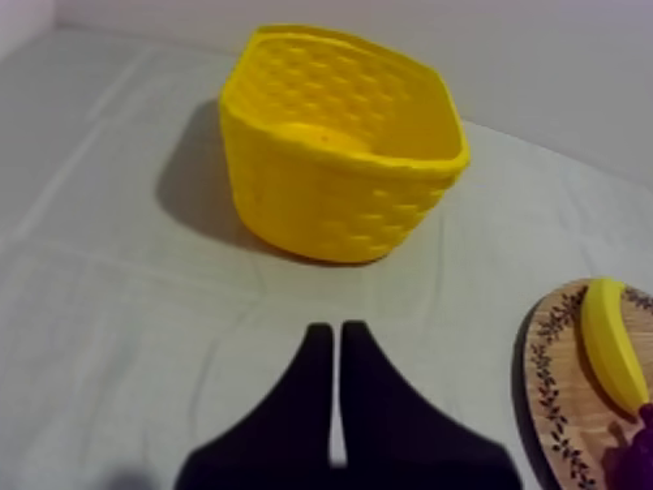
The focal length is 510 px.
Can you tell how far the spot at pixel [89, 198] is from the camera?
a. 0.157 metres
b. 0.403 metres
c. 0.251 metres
b
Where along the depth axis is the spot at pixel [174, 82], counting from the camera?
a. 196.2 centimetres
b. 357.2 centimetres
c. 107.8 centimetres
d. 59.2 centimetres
d
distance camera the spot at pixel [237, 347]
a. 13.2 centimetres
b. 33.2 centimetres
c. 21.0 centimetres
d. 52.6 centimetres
b
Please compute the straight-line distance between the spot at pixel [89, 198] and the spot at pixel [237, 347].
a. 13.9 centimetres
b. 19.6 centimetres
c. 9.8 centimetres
b
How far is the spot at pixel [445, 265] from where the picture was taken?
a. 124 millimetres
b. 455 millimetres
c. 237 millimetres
b
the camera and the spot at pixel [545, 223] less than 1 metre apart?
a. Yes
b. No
a
